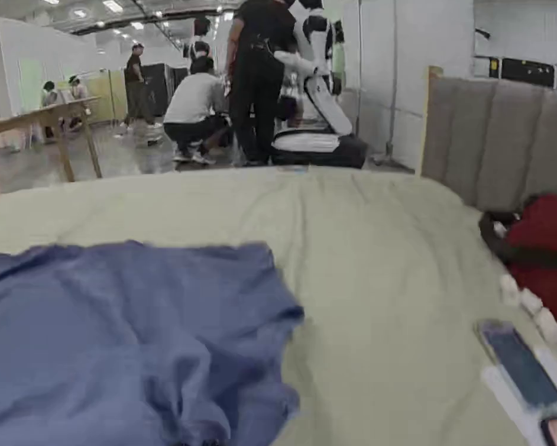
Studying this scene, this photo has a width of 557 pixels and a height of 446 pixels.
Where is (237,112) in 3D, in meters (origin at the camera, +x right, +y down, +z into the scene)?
(-0.278, -0.849, 2.511)

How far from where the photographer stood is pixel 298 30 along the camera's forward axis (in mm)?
2272

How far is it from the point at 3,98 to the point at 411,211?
738.3cm

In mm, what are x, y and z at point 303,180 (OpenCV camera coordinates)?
(70, -120, 942)

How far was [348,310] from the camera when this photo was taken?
1.313 feet

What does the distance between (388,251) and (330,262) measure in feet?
0.394

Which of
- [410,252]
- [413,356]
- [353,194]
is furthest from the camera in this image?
[353,194]

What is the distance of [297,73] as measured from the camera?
239.7 centimetres

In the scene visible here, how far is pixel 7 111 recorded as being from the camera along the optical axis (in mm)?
5042

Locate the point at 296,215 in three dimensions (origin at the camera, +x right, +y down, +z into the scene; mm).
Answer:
(37, -16, 686)

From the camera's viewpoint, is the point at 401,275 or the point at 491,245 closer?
the point at 401,275

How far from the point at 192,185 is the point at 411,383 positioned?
73.5 centimetres

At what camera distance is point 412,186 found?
954mm

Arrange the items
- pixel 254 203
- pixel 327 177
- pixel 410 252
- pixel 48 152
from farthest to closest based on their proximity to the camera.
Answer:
pixel 48 152
pixel 327 177
pixel 254 203
pixel 410 252

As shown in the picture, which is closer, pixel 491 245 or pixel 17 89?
pixel 491 245

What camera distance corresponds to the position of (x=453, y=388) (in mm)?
293

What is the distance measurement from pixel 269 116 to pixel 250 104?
0.170 m

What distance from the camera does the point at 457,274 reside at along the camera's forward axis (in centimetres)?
51.0

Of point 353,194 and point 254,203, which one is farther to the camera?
point 353,194

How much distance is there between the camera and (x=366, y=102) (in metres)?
3.660

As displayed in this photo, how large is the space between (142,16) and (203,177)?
7306 mm

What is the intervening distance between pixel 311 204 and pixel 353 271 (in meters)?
0.287

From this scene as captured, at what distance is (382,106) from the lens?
3.355 m
